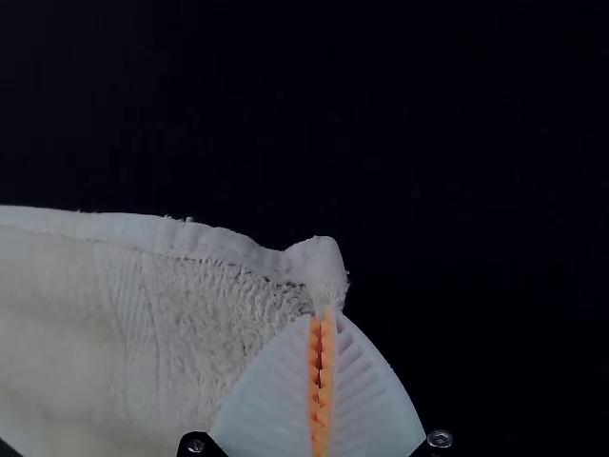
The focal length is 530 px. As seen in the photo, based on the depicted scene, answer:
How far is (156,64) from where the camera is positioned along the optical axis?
29.6 centimetres

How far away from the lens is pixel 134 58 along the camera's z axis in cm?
30.4

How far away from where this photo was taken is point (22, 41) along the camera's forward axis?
1.071ft

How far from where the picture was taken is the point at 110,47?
0.313 metres

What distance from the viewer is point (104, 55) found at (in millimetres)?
314

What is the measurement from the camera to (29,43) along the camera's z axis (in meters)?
0.327
